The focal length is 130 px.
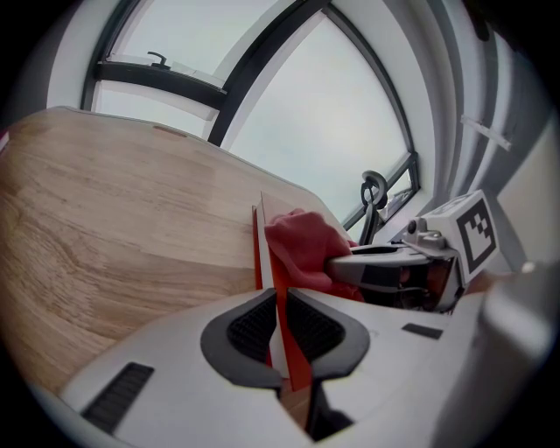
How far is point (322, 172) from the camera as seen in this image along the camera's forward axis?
104.1 cm

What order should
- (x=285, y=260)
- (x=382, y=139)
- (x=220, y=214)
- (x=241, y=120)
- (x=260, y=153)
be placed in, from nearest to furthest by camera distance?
(x=285, y=260) → (x=220, y=214) → (x=241, y=120) → (x=260, y=153) → (x=382, y=139)

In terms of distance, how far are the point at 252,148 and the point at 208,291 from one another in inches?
34.99

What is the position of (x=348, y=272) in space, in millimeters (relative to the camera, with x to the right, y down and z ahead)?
(70, 50, 120)

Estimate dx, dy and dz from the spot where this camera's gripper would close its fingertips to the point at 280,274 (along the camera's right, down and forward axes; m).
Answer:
(-0.007, -0.004, 0.013)

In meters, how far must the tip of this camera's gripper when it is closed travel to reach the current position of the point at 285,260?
0.024

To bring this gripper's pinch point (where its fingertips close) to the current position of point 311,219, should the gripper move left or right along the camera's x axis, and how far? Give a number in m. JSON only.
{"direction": "right", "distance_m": 0.027}

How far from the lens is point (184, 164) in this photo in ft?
0.711

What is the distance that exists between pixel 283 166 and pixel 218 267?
93.6cm

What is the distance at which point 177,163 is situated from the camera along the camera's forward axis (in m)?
0.208

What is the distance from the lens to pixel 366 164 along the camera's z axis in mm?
1073

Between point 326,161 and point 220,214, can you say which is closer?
point 220,214

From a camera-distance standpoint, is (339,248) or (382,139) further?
(382,139)

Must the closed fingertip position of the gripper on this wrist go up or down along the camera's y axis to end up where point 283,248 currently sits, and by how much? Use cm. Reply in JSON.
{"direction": "up", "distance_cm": 2.8}

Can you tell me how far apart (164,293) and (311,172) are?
1109mm

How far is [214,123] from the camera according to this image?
0.546 metres

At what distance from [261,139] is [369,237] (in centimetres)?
81.4

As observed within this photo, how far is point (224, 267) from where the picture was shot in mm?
132

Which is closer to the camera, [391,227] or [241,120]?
[241,120]

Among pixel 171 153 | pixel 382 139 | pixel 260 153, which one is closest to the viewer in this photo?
pixel 171 153

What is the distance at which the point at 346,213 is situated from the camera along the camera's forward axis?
1493 millimetres

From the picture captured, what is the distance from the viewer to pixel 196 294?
9.7 centimetres

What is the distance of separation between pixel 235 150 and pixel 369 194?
84.2 cm

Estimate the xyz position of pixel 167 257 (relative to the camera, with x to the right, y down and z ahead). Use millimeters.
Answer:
(-106, 33, 102)

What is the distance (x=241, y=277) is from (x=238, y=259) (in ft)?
0.077

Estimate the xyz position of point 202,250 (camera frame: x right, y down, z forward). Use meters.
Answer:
(-0.083, 0.030, 0.130)

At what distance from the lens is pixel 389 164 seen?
3.733 ft
